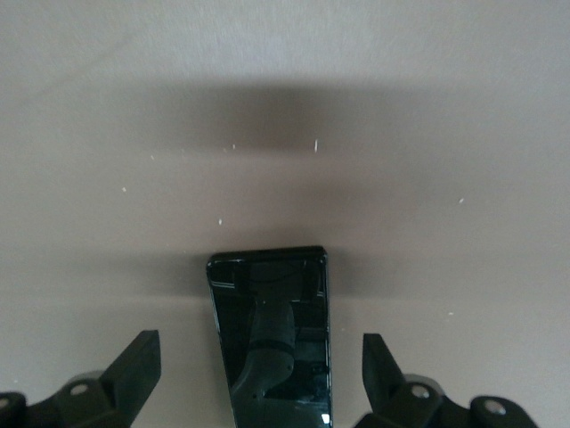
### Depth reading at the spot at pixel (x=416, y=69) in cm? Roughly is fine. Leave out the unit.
17

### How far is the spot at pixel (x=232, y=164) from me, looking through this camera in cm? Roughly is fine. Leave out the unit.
18

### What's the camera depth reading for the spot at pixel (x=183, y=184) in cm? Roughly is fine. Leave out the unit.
19

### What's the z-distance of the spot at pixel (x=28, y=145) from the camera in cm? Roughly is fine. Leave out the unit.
18

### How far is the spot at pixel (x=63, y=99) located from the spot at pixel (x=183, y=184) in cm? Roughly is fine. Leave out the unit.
7

